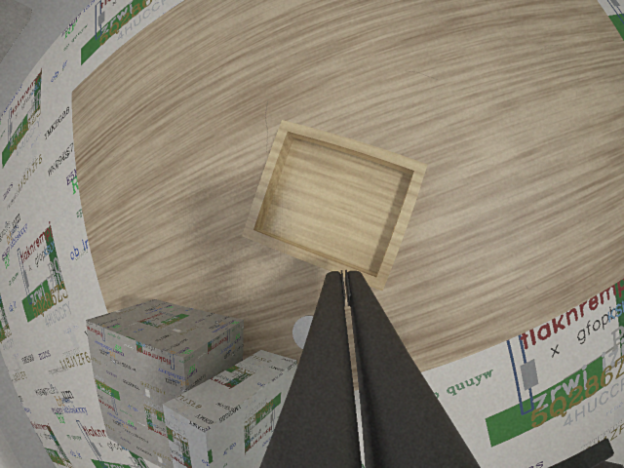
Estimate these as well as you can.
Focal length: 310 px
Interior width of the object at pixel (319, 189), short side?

About 6.0 centimetres.

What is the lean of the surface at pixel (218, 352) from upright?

About 0°.

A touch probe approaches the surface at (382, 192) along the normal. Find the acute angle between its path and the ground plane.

About 90°.

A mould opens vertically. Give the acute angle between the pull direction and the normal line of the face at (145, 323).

About 90°.

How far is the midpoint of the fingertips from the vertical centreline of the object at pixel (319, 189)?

About 3.5 centimetres.

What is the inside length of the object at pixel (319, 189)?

About 7.4 centimetres.

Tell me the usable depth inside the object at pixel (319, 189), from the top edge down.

About 1.4 centimetres.

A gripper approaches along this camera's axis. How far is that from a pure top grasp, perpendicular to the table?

About 13°.

